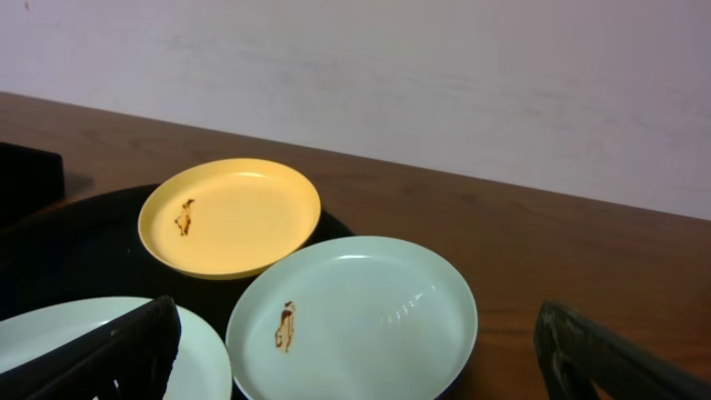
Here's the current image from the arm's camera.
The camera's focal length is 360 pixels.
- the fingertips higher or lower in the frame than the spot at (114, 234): Lower.
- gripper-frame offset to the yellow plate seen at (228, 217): Left 136 millimeters, down 109 millimeters and forward 272 millimeters.
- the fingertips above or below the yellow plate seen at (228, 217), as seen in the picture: Below.
